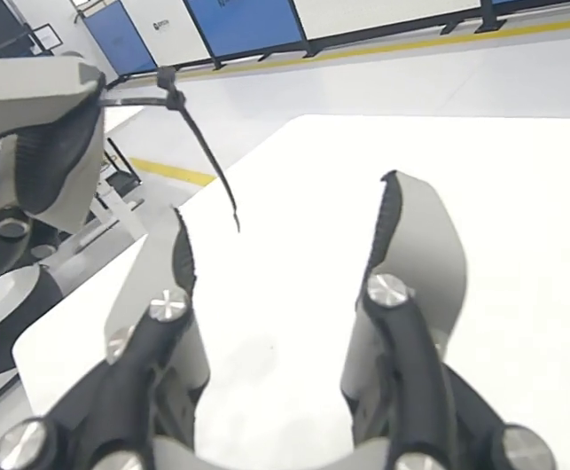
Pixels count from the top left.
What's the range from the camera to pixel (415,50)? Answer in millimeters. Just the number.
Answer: 2272
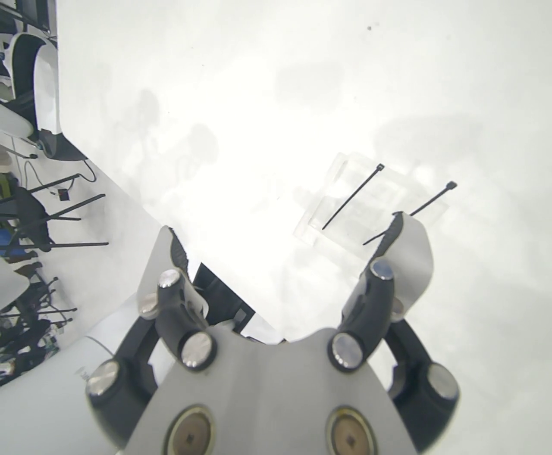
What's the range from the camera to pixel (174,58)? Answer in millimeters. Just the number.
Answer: 266
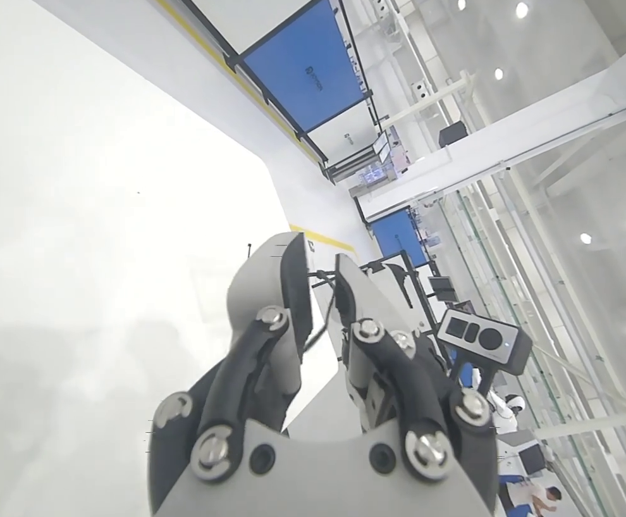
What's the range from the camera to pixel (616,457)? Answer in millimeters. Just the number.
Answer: 3740
